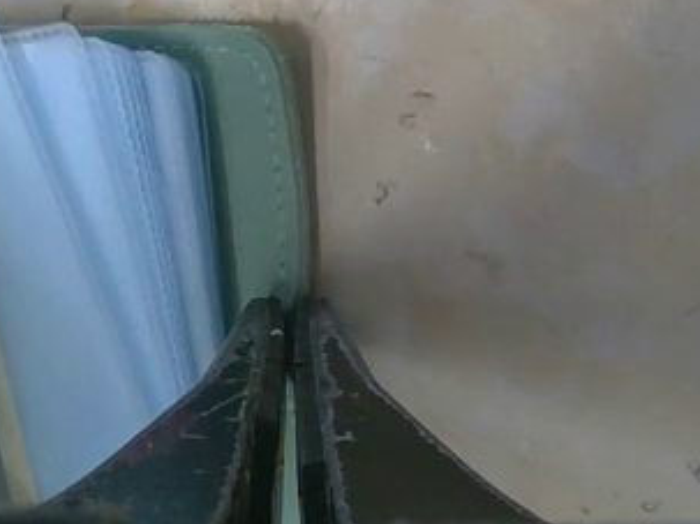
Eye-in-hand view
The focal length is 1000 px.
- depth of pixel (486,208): 13.4 cm
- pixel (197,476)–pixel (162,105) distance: 7.0 cm
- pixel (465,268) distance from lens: 13.8 cm
